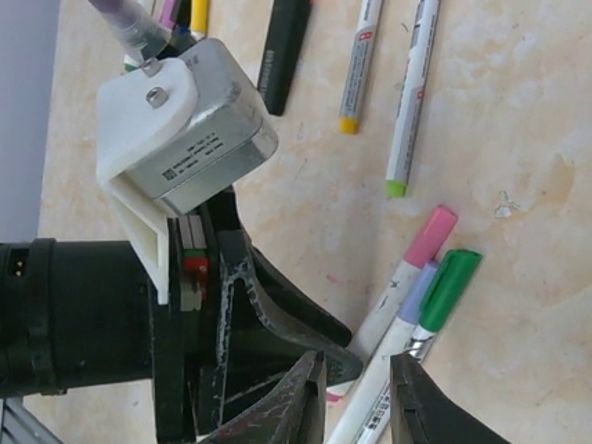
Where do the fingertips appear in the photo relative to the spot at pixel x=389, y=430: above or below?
above
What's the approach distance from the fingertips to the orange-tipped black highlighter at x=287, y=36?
25.3 centimeters
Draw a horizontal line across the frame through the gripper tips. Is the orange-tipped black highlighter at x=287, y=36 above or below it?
above
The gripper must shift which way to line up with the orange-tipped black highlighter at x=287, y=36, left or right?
left
